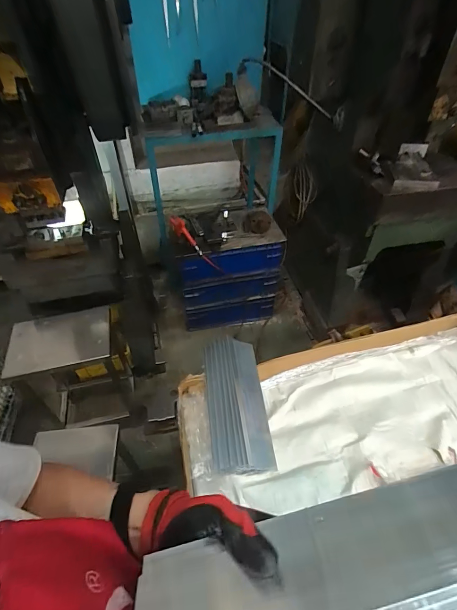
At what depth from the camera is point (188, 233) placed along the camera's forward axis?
4.252ft

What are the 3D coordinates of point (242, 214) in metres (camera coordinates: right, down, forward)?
(0.065, -0.428, 1.565)

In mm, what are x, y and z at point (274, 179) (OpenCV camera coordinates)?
(243, -669, 1762)

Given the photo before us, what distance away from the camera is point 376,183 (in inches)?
47.98

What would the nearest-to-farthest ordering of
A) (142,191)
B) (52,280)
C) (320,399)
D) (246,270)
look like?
(320,399) → (52,280) → (246,270) → (142,191)

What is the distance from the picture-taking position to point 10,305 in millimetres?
1729

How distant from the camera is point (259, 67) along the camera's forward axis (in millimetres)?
1160

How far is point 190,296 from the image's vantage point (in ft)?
5.27

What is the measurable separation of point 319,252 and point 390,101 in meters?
0.61

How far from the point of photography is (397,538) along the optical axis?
0.23 meters

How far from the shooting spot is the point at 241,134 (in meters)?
1.35

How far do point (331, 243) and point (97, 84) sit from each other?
3.495 feet

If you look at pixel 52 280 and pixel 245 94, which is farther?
pixel 245 94

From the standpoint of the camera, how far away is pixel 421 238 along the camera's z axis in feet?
4.23

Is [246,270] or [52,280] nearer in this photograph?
[52,280]

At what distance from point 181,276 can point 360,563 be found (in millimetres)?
1356

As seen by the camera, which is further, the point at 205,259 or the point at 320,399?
the point at 205,259

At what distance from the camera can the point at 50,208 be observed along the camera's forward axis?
980 mm

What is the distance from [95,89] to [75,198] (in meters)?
0.42

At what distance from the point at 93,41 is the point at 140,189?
4.373 feet

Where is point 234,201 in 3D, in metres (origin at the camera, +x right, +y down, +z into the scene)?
(0.042, -0.778, 2.479)

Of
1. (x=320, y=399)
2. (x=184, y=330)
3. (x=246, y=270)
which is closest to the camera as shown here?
(x=320, y=399)

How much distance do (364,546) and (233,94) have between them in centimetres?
137.6
